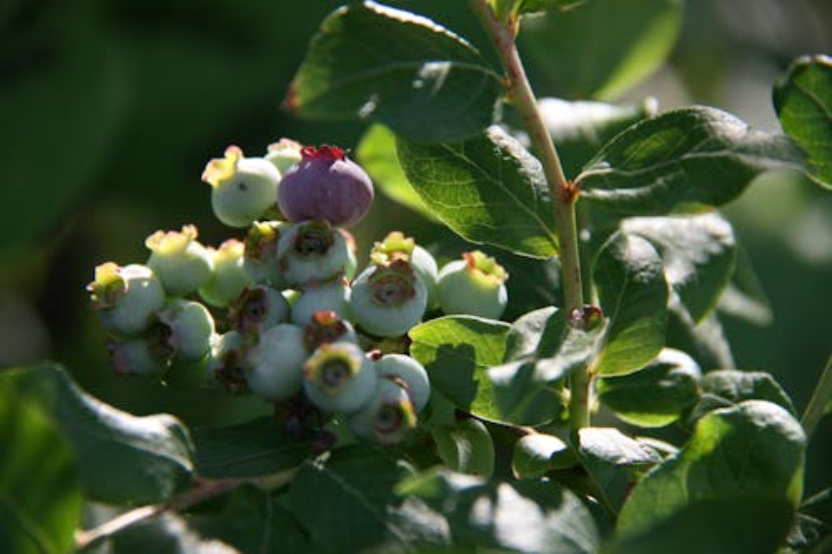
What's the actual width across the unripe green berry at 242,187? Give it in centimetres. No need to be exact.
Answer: approx. 1cm
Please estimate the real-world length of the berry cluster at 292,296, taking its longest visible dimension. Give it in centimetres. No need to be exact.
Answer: approx. 6cm
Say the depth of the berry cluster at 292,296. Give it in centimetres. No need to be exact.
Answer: approx. 26cm
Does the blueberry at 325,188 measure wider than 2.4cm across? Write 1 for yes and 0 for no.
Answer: 0
